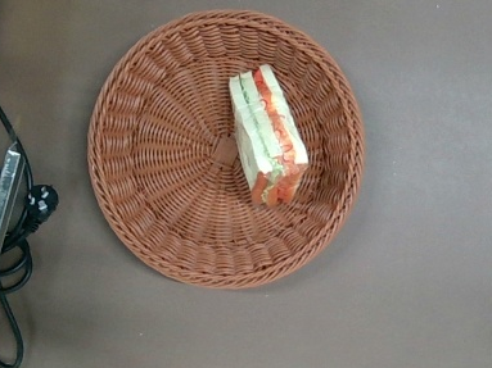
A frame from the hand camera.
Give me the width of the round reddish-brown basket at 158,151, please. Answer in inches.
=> Just about 11.5 inches.
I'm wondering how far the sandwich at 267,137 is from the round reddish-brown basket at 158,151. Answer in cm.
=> Around 15.4 centimetres, point to point.
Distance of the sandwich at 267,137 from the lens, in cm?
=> Maybe 47.1 centimetres.
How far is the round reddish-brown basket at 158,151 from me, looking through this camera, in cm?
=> Approximately 56.7 centimetres.
